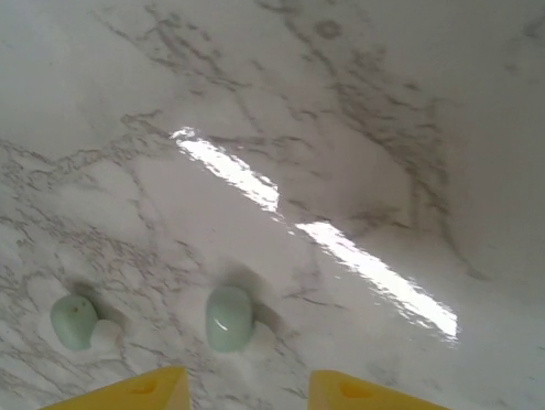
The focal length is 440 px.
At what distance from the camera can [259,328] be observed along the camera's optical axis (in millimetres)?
137

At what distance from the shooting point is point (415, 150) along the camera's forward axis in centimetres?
10.6

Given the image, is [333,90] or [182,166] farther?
[182,166]

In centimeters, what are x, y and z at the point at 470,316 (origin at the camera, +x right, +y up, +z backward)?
(5.3, -3.0, -11.8)

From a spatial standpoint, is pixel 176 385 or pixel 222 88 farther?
pixel 222 88

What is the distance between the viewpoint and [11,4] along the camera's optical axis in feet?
0.400

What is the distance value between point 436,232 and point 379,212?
1.5 centimetres

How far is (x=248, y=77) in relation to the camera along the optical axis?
0.363 feet

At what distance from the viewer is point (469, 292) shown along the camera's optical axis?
0.379 ft

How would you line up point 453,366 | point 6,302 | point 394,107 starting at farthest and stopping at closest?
point 6,302 > point 453,366 > point 394,107

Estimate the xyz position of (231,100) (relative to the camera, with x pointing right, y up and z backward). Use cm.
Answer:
(-1.1, 2.7, -11.4)

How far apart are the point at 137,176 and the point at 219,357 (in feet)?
0.230

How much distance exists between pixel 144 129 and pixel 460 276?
95 millimetres

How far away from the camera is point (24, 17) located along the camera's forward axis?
4.81 inches

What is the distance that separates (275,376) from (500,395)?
68 mm

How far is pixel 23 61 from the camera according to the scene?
12.8cm

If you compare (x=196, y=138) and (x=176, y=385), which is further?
(x=196, y=138)

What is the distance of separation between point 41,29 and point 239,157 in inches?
2.70

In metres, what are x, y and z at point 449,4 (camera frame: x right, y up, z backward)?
(0.036, 0.041, -0.093)

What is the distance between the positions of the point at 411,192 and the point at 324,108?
0.030m

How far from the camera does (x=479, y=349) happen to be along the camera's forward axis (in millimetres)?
121

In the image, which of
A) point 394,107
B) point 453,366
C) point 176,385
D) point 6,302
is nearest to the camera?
point 176,385

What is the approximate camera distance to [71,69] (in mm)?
124
